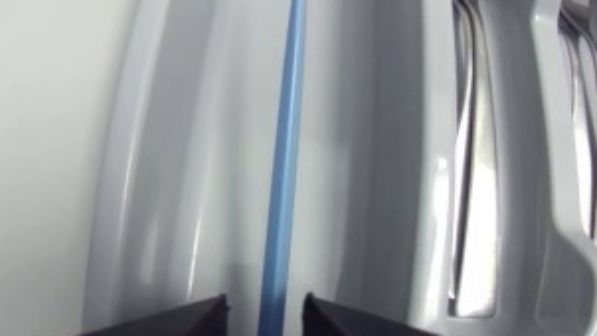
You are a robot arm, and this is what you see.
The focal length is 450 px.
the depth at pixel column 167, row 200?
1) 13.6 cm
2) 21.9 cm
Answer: 1)
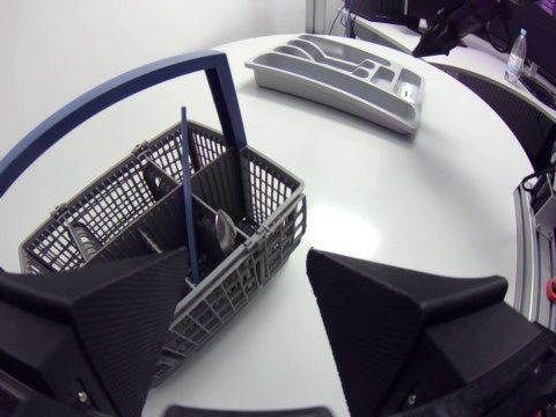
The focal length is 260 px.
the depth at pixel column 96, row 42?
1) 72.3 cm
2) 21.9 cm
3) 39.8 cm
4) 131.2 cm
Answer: 3)
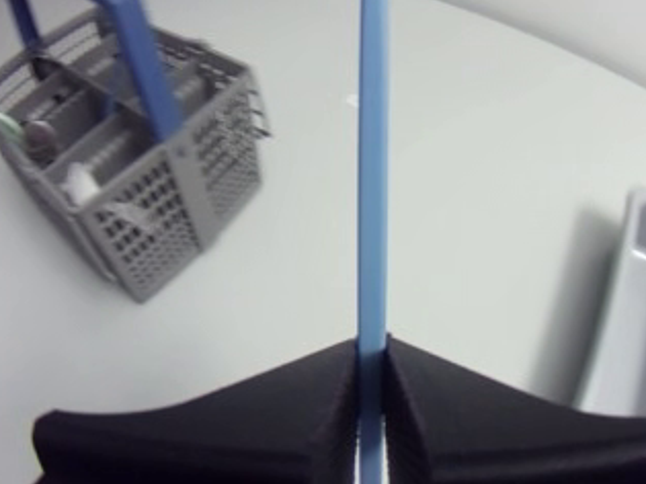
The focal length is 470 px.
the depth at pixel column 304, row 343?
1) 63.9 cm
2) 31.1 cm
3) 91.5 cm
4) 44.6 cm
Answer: 2)
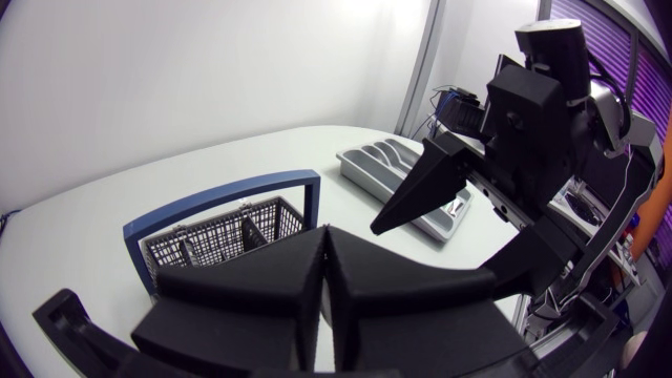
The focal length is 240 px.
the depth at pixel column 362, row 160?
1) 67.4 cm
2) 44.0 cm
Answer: 1)
